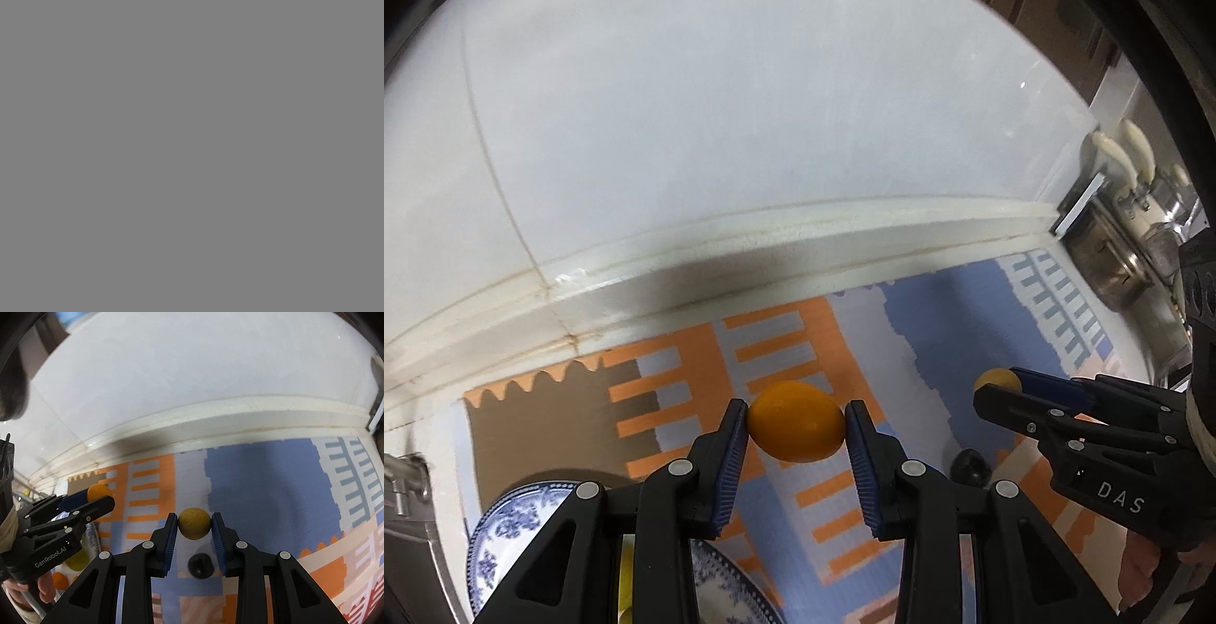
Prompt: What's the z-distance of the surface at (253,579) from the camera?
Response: 0.052 metres

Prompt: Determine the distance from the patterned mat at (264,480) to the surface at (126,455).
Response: 0.245 metres

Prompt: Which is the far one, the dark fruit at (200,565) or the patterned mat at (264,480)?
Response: the patterned mat

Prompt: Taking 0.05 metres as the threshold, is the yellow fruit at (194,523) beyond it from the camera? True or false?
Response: true

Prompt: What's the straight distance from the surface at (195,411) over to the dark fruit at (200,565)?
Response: 0.205 metres

